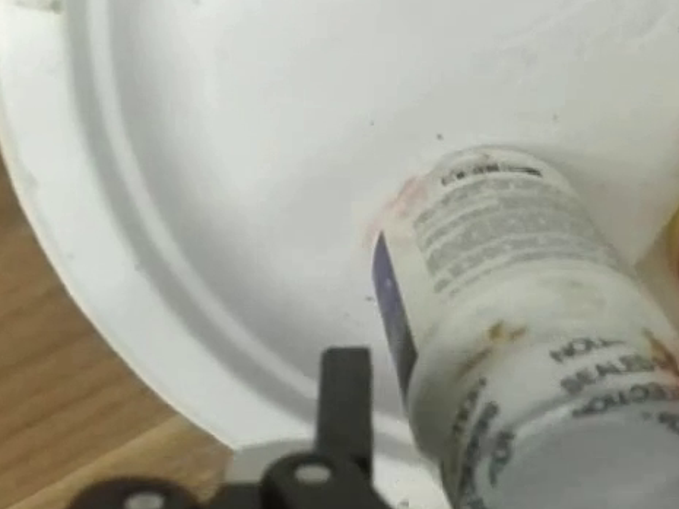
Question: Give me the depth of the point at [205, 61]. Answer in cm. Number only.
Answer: 20.3

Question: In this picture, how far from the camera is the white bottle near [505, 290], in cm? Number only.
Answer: 16.5

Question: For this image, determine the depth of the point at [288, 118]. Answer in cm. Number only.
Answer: 20.9

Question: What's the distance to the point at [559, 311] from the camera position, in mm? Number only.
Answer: 159

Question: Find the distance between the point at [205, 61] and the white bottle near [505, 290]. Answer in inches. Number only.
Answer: 3.0

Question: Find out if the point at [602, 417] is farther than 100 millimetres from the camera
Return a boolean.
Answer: True

